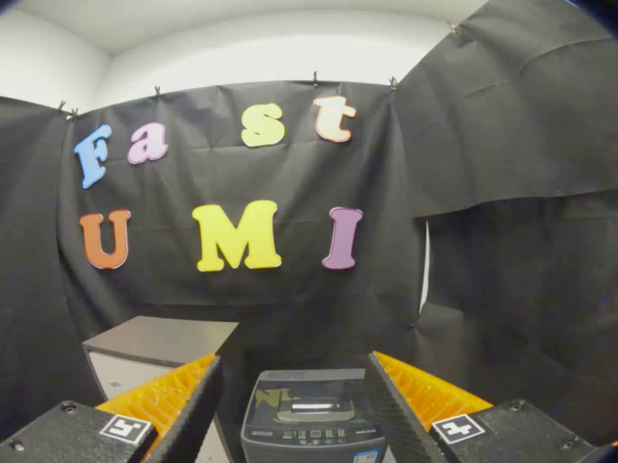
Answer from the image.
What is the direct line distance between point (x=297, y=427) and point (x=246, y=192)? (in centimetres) 95.6 cm
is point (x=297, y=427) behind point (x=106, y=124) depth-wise no
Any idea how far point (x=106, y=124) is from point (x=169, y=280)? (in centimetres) 97.5 cm
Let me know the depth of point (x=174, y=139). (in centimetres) 106.5 cm
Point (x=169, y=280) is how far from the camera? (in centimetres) 107.2 cm
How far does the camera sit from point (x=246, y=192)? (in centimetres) 109.7 cm
